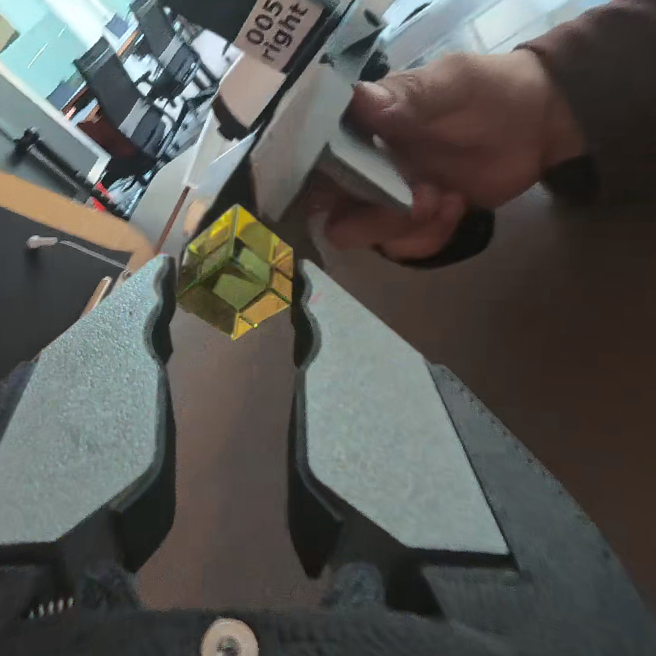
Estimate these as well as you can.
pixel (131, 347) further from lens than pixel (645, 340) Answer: no
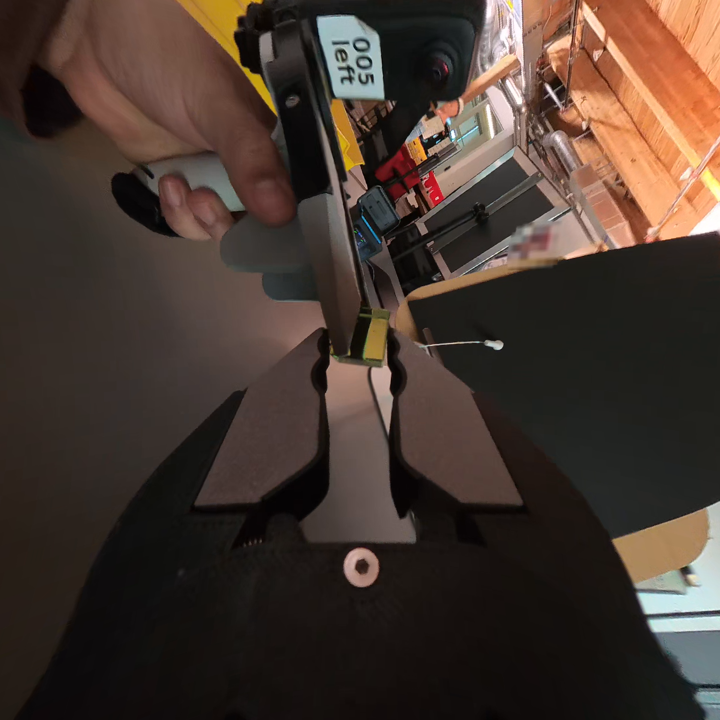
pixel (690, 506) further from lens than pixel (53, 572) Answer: yes
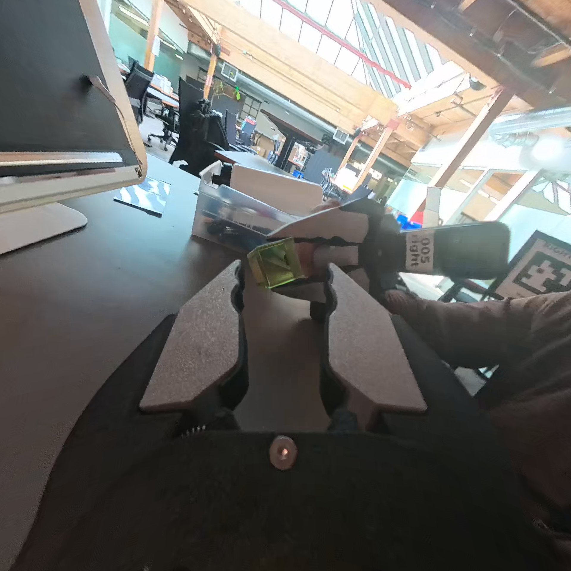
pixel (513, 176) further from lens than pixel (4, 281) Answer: yes
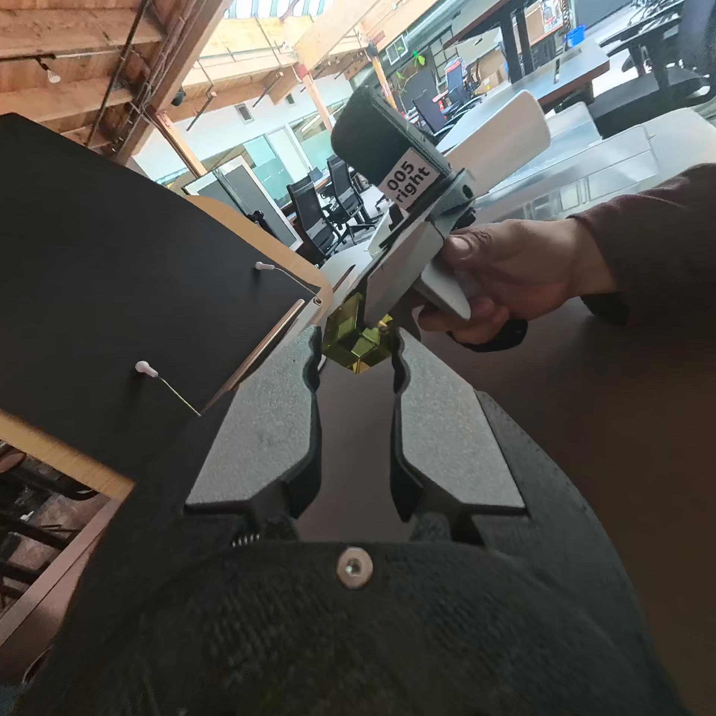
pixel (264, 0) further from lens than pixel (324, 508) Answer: yes
